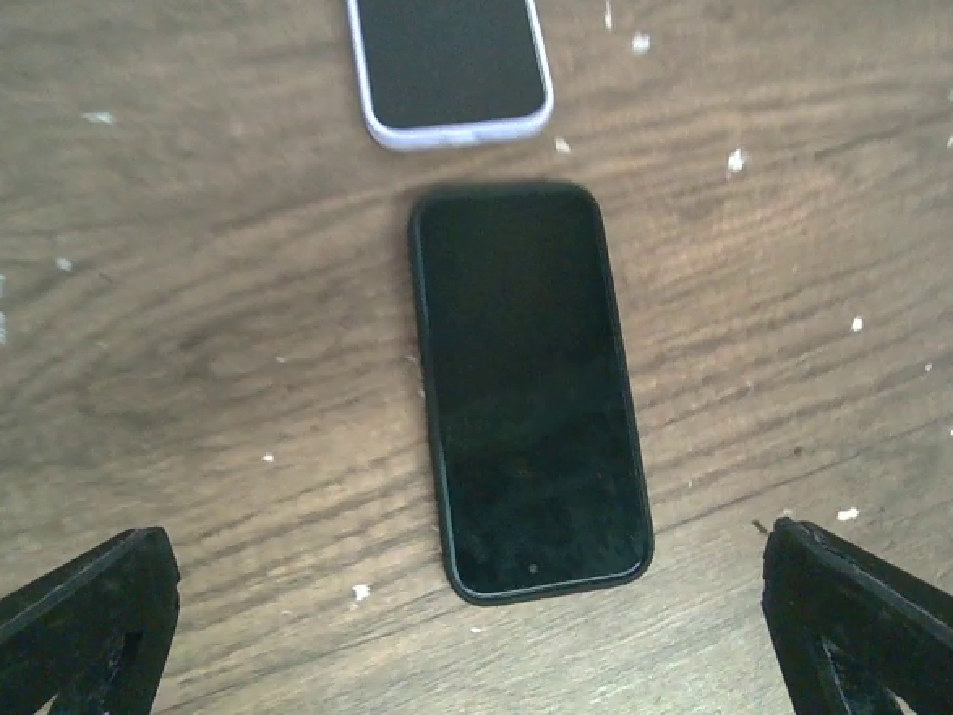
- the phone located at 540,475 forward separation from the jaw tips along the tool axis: 11 centimetres
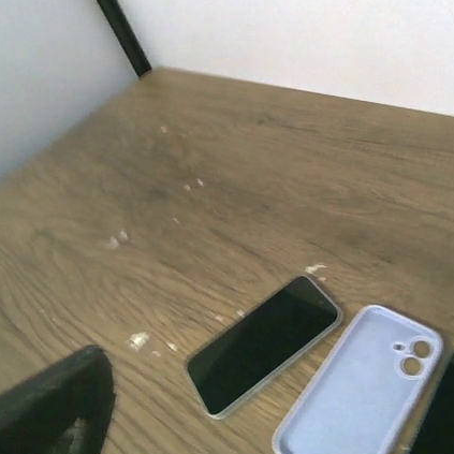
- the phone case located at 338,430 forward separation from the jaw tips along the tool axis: 15 centimetres
